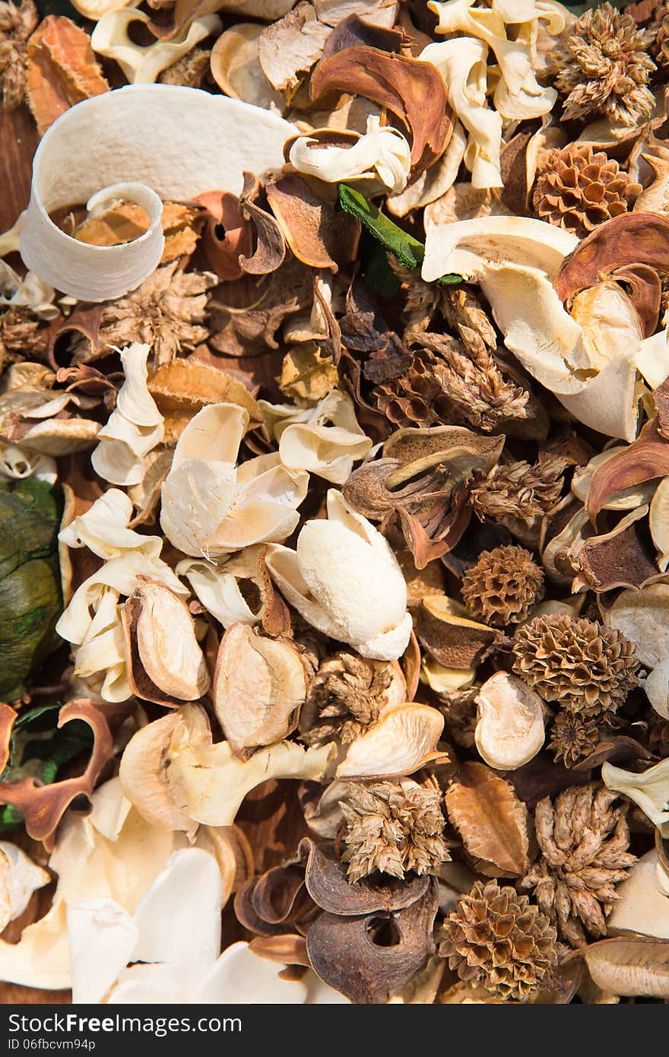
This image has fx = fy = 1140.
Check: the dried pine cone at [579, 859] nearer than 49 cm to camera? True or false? True.
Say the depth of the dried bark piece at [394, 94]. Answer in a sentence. The dried bark piece at [394, 94] sits 32.3 cm from the camera.
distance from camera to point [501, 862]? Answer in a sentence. Point [501, 862] sits 31.4 cm from the camera.
